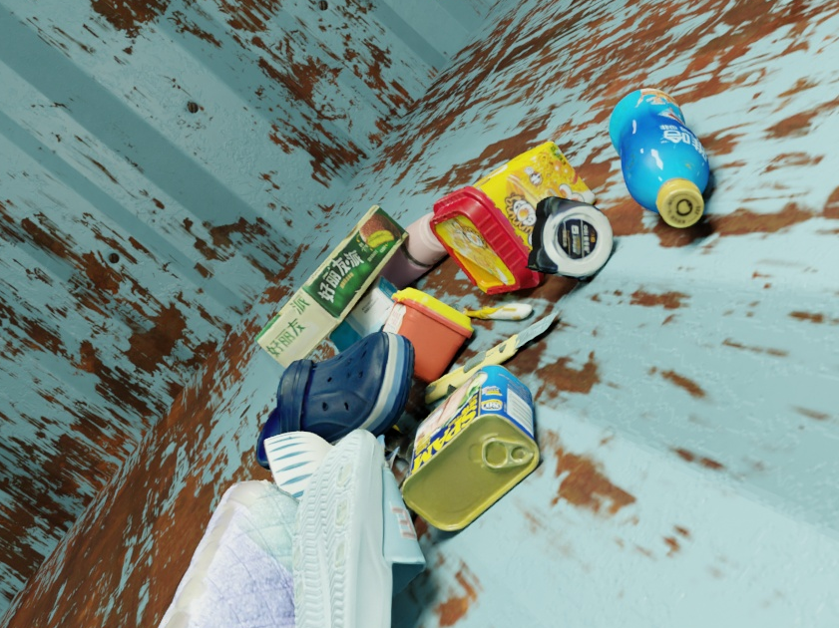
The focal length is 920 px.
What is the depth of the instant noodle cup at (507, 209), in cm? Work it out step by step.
Edges: (459, 267), (580, 177)
Actual size ≈ 14.7 cm
Apparent size = √((580 − 459)² + (267 − 177)²) = 151 px
Depth = focal length × actual size / apparent size = 920 × 14.7 / 151 = 89.6 cm
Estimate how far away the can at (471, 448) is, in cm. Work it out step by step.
Edges: (406, 504), (531, 396)
Actual size ≈ 12.2 cm
Apparent size = √((531 − 406)² + (504 − 396)²) = 165 px
Depth = focal length × actual size / apparent size = 920 × 12.2 / 165 = 68.0 cm
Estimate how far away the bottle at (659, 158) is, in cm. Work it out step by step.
Edges: (640, 89), (684, 227)
Actual size ≈ 11.6 cm
Apparent size = √((684 − 640)² + (227 − 89)²) = 145 px
Depth = focal length × actual size / apparent size = 920 × 11.6 / 145 = 73.6 cm
